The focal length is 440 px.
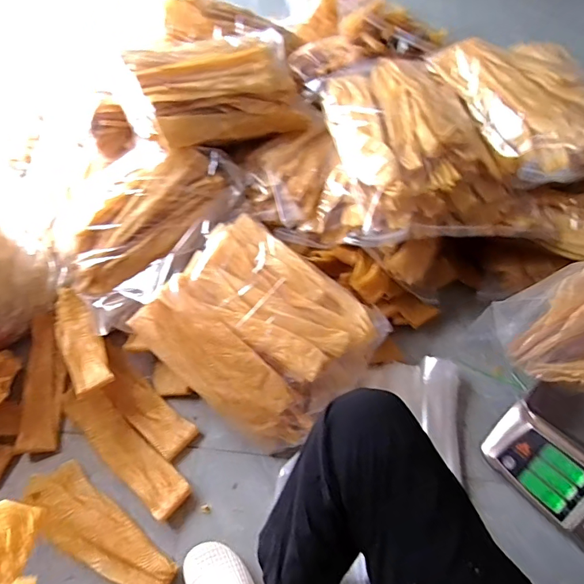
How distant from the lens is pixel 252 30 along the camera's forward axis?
45.88 inches

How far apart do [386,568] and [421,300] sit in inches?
23.65

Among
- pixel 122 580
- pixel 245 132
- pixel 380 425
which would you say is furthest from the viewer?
pixel 245 132

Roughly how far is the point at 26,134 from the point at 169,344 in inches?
37.06

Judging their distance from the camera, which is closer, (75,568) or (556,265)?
(75,568)

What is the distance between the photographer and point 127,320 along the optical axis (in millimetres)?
880

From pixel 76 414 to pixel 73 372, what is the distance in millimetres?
102

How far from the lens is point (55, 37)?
155.0cm

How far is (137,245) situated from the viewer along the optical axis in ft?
3.101

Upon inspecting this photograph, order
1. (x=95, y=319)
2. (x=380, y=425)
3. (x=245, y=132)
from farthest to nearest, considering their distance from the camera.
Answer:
(x=245, y=132)
(x=95, y=319)
(x=380, y=425)

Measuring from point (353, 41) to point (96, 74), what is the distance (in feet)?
2.946

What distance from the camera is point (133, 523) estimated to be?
31.13 inches

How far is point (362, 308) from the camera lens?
829 millimetres

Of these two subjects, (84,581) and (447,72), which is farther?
(447,72)

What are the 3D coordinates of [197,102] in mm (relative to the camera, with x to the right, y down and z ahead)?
(-215, -434, 975)

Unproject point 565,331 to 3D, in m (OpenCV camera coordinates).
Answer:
(0.357, 0.050, 0.581)

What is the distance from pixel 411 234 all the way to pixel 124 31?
4.968ft

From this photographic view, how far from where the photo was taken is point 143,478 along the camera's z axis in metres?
0.827

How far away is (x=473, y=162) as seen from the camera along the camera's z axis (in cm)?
86.3

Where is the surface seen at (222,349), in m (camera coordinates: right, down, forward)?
(-0.124, 0.102, 0.785)

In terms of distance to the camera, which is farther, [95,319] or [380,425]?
[95,319]

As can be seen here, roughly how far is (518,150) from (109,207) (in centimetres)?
85.2

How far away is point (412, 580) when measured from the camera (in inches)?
18.66
